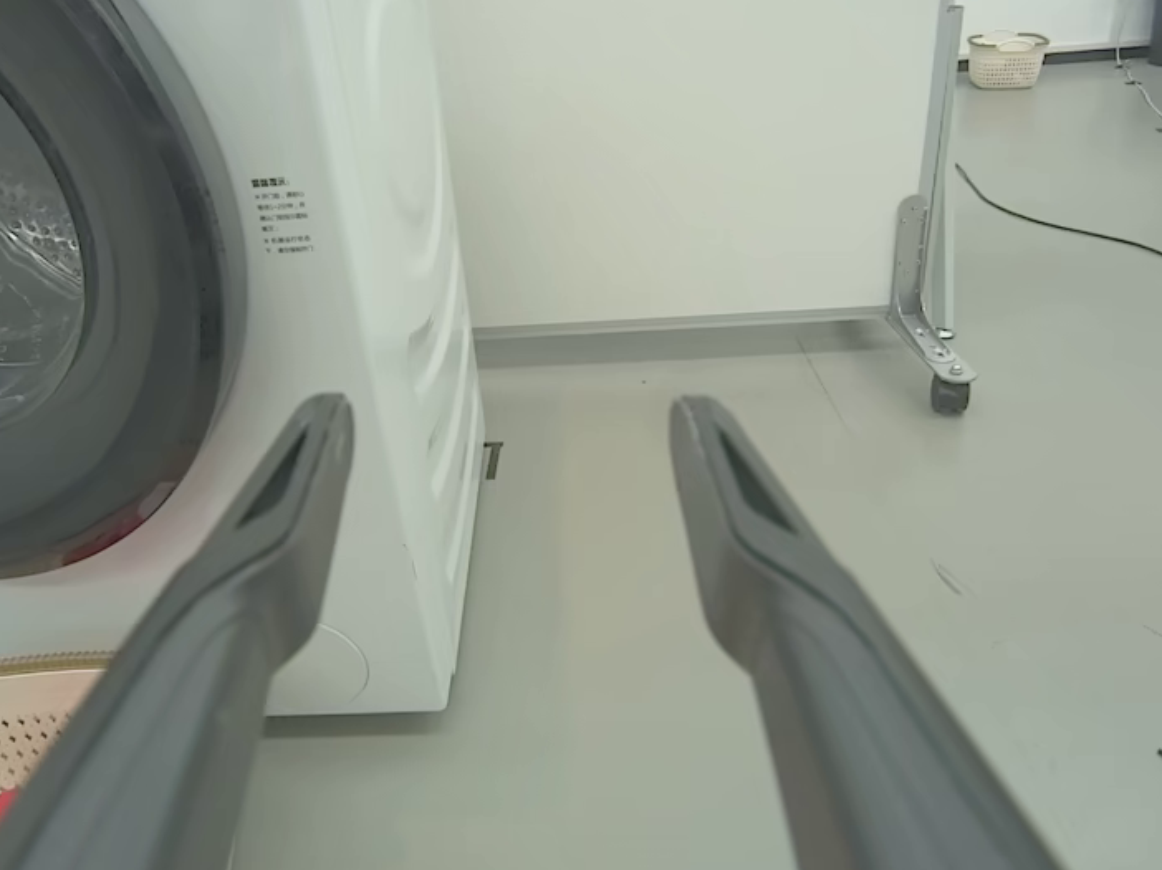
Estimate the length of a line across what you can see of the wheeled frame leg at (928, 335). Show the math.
Actual span: about 25.8 cm
Edge pixels: (897, 220), (950, 413)
Apparent span = sqrt((950 - 897)^2 + (413 - 220)^2) = 200 px
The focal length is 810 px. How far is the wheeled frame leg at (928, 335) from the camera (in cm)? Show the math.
Depth = focal length * actual span / apparent span = 810 * 25.8 / 200 = 104.5 cm
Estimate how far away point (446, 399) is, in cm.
73.7
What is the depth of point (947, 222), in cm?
104.4
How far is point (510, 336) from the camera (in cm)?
116.9
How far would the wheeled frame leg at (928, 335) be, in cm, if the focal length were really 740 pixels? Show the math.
Depth = focal length * actual span / apparent span = 740 * 25.8 / 200 = 95.5 cm
